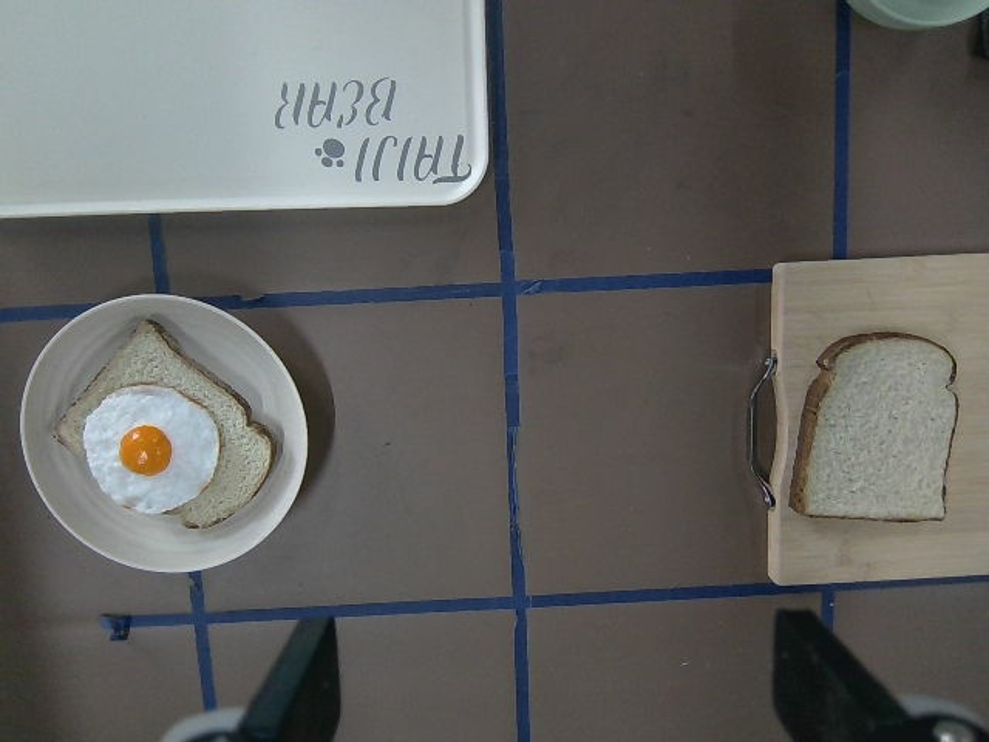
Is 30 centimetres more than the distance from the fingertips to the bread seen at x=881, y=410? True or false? false
